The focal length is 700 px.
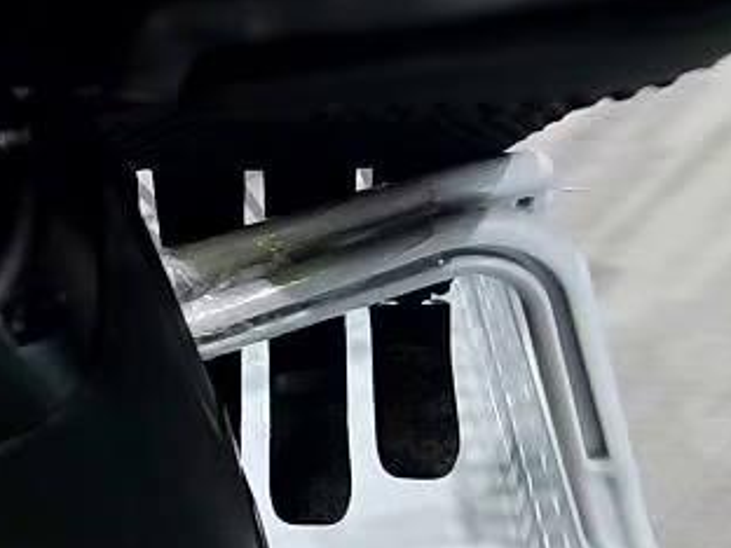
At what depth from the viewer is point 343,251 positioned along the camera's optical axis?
0.107m

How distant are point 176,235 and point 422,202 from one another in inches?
1.46

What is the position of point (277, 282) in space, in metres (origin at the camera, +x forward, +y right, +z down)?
(0.106, -0.013, 0.001)

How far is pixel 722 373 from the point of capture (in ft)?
2.282

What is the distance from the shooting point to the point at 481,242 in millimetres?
112

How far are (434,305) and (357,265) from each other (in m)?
0.028

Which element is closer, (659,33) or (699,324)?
(659,33)

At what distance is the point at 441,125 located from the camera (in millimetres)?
83

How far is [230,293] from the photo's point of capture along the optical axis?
0.106 meters

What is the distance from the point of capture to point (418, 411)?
0.127 m

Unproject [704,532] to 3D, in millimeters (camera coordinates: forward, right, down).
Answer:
(602, 273, 213)

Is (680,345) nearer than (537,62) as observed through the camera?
No

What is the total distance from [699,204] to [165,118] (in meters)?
0.847

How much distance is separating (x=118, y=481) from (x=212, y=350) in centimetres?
4.7

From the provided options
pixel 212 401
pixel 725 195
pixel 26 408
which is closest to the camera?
pixel 26 408

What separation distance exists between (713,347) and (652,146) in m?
0.272

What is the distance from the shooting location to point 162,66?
0.053 m

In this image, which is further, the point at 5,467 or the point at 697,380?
the point at 697,380

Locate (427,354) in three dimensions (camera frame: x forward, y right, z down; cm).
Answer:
(13.1, 1.1, 1.5)

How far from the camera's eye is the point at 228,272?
0.349ft

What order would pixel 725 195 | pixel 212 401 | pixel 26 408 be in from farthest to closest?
1. pixel 725 195
2. pixel 212 401
3. pixel 26 408

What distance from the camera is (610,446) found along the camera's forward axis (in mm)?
158

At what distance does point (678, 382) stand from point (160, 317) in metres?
0.705
